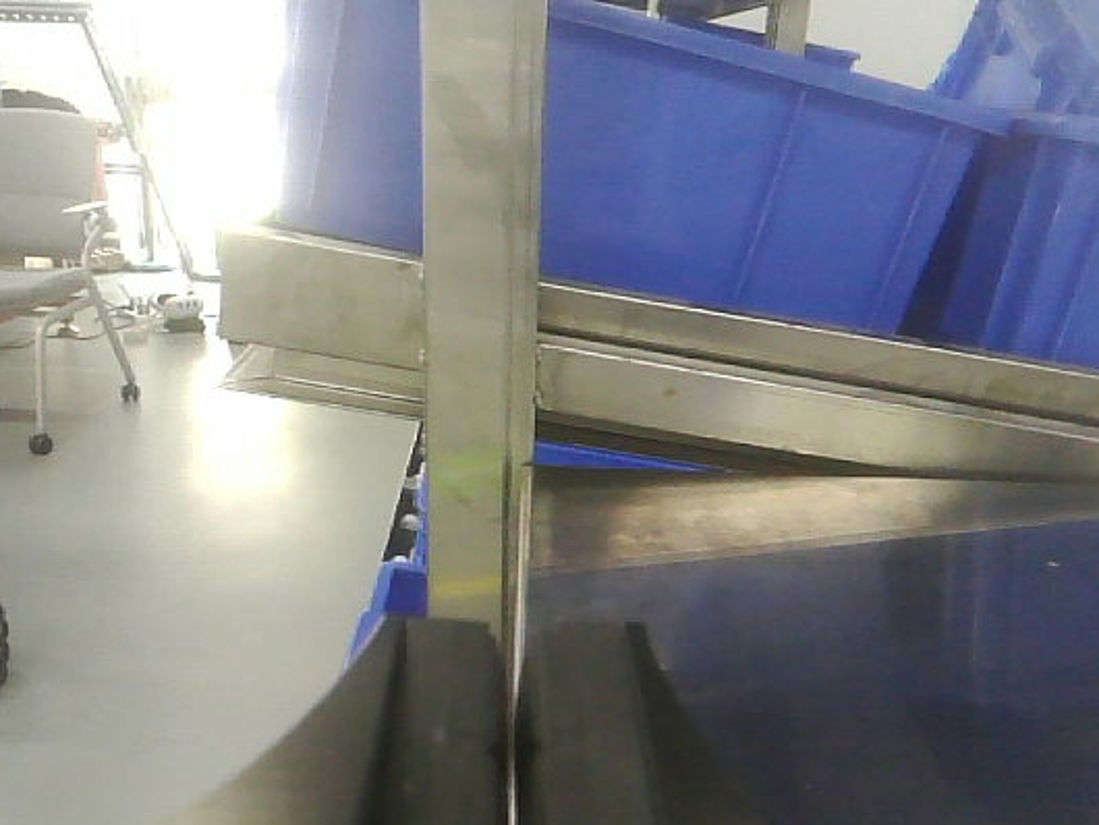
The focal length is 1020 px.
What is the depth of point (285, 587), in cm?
206.4
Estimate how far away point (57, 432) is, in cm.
294.3
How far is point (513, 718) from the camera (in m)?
0.100
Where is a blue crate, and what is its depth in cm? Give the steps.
Position in the image: (1050, 268)
Opposite edges: (1038, 358), (1078, 117)
Size in the image = √((1078 - 1038)² + (358 - 117)²) = 244 px
Real size ≈ 14.9 cm
Distance from the camera = focal length × real size / size in the image = 1020 × 14.9 / 244 = 62.3 cm
